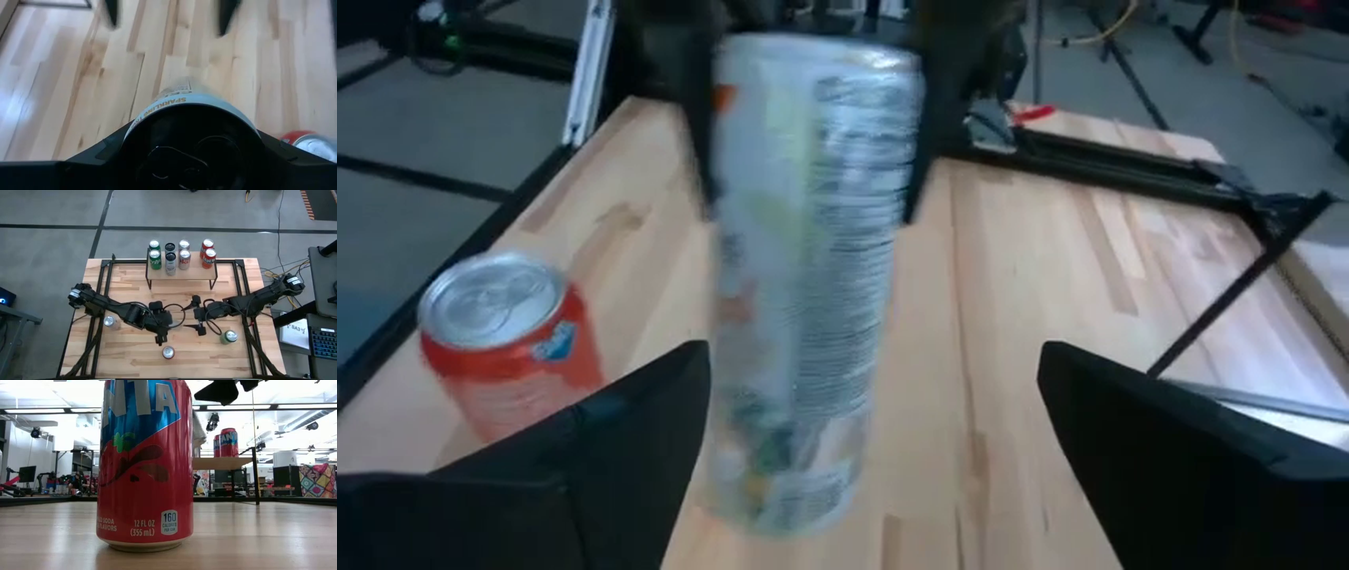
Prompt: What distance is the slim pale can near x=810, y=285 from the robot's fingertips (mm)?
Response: 42

